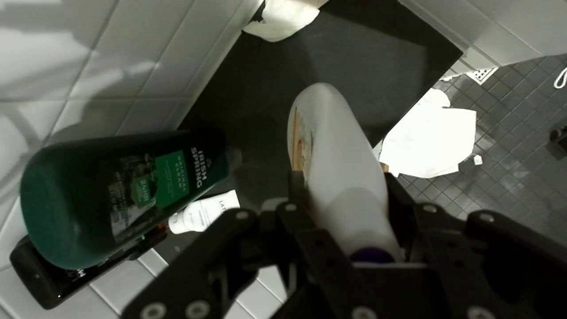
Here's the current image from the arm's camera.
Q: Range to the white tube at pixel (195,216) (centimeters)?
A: The white tube at pixel (195,216) is at a depth of 43.9 centimeters.
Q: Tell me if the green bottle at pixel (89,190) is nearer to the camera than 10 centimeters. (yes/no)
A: no
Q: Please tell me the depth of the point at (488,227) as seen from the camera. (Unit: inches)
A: The point at (488,227) sits 4.5 inches from the camera.
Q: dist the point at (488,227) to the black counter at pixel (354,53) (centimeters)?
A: Between the point at (488,227) and the black counter at pixel (354,53), the distance is 27.8 centimeters.
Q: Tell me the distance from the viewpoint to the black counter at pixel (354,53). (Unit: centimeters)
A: The black counter at pixel (354,53) is at a depth of 35.4 centimeters.
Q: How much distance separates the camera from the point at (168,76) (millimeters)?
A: Along the camera's viewing axis, the point at (168,76) is 335 millimeters out.
